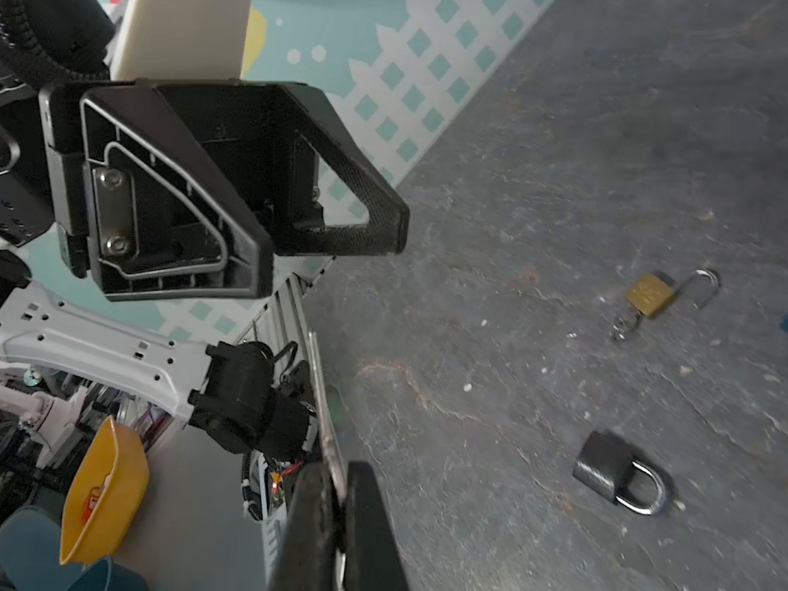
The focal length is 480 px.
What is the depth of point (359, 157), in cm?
15.8
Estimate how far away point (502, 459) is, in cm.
36.5
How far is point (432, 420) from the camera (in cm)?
43.2
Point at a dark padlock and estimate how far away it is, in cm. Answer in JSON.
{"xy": [607, 460], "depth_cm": 29.9}
